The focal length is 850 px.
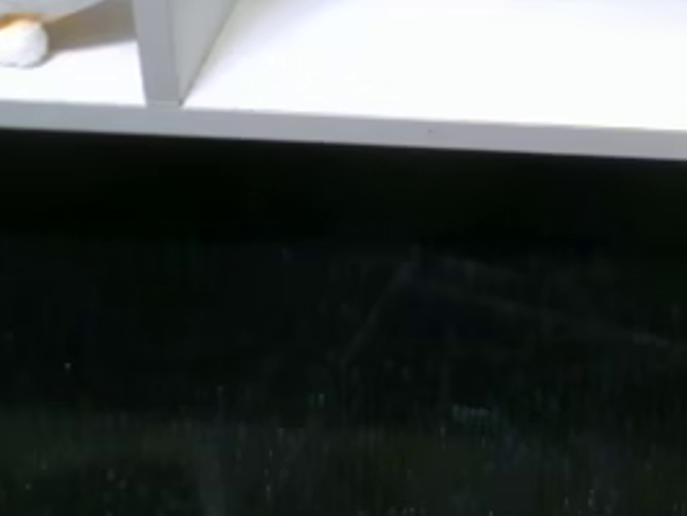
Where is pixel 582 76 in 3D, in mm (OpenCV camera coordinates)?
(96, -73, 332)

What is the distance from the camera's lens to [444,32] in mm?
368

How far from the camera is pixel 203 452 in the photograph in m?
0.304

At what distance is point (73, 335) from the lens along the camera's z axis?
13.83 inches

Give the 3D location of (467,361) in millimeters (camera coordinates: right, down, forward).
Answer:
(50, 41, 337)

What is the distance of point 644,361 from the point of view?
335mm

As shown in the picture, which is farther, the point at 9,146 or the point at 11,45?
the point at 9,146

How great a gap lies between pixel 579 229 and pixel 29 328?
24.9 centimetres

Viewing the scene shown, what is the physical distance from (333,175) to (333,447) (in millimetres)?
178

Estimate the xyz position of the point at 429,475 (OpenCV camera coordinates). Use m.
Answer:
(0.030, 0.074, 0.294)

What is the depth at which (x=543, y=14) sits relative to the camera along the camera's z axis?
38.6 centimetres

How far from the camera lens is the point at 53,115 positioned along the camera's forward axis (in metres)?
0.317

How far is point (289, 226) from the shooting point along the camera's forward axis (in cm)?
40.9

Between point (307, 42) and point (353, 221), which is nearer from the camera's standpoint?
point (307, 42)

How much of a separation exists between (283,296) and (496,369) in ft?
0.315

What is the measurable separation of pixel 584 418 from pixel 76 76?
0.231m

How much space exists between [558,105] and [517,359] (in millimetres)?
102

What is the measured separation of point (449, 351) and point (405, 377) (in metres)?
0.023

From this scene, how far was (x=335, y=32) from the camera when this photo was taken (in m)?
0.367

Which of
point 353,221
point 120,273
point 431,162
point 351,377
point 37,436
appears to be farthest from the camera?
point 431,162

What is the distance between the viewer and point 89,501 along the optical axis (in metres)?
0.288

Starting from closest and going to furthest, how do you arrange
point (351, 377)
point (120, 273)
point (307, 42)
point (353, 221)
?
1. point (351, 377)
2. point (307, 42)
3. point (120, 273)
4. point (353, 221)

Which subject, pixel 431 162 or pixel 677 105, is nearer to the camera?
pixel 677 105
